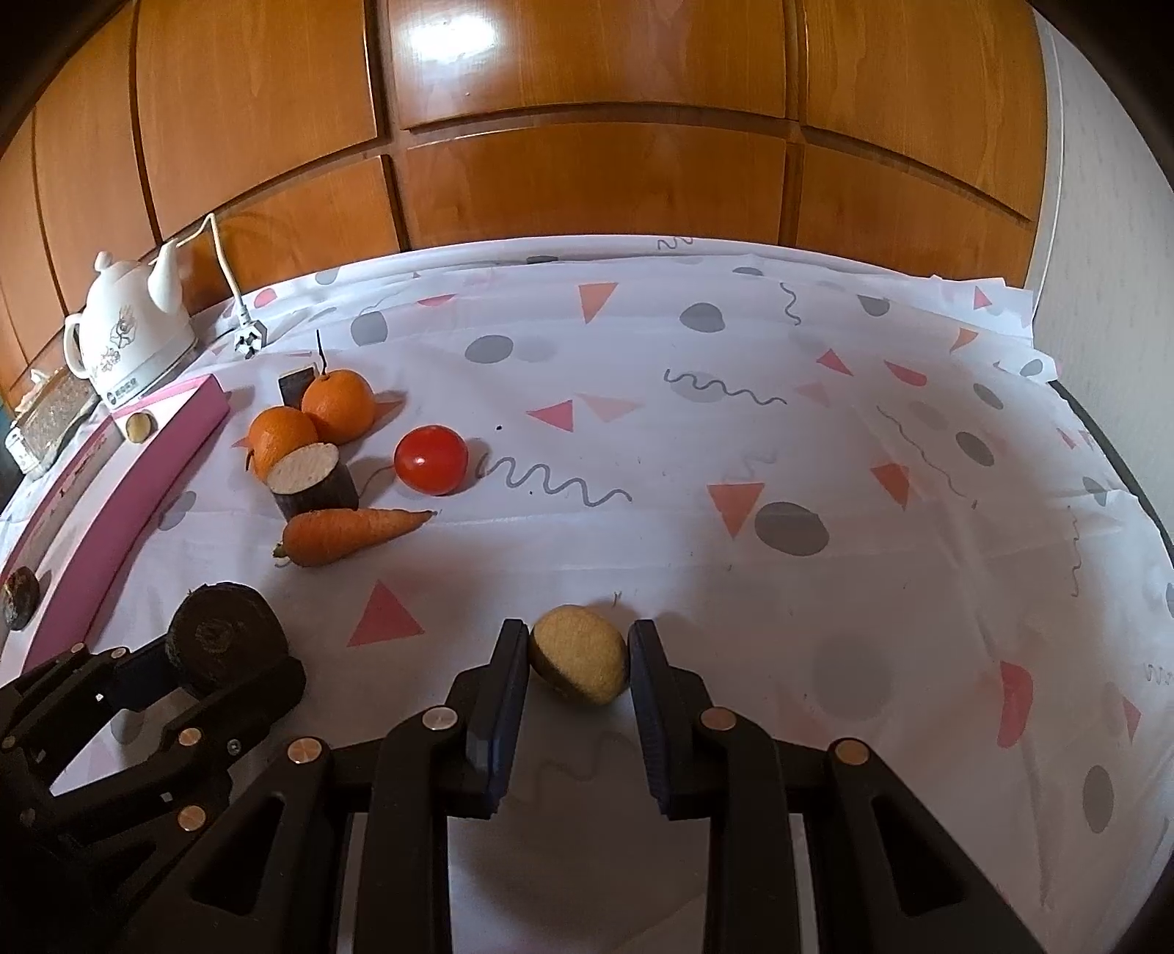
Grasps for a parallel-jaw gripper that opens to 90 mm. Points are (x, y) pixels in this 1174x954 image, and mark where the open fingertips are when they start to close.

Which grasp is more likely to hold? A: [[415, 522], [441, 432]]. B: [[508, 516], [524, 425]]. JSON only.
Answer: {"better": "A", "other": "misses"}

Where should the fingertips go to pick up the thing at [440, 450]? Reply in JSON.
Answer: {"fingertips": [[384, 471], [493, 468]]}

